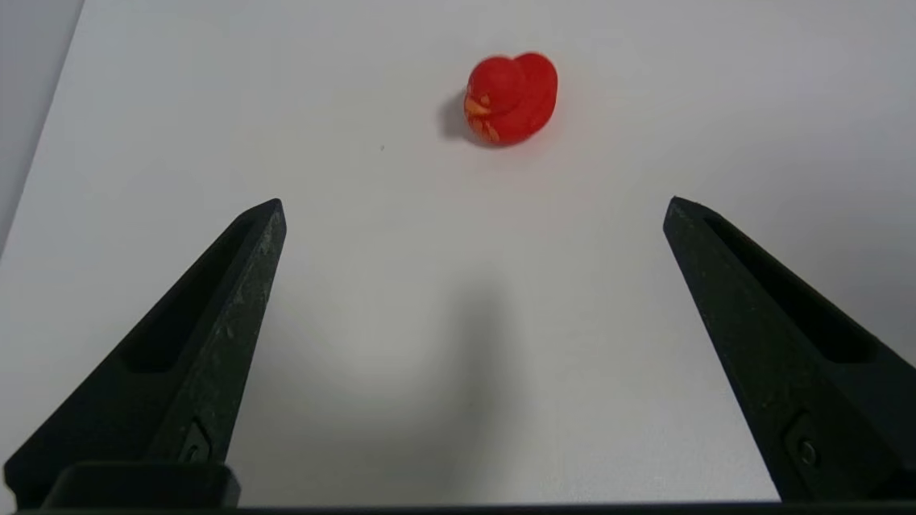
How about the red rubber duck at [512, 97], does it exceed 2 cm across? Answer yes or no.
Yes.
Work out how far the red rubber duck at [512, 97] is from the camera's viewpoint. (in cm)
Around 23.5 cm.
